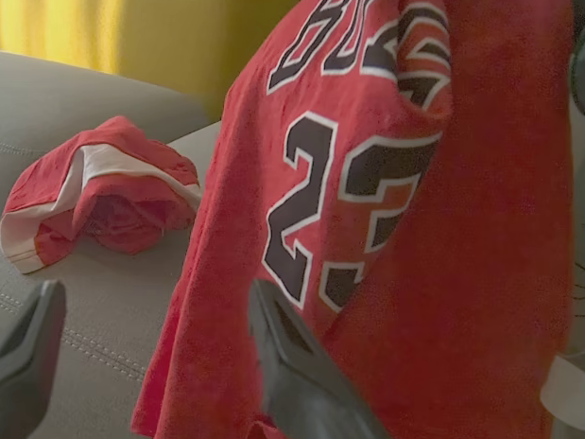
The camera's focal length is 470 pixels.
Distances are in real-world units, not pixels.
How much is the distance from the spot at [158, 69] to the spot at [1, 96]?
0.438 meters
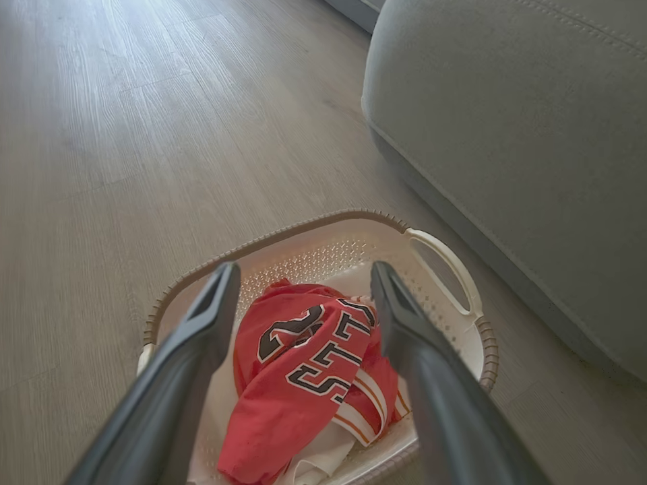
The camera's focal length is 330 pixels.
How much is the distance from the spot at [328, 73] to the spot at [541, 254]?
0.669 meters
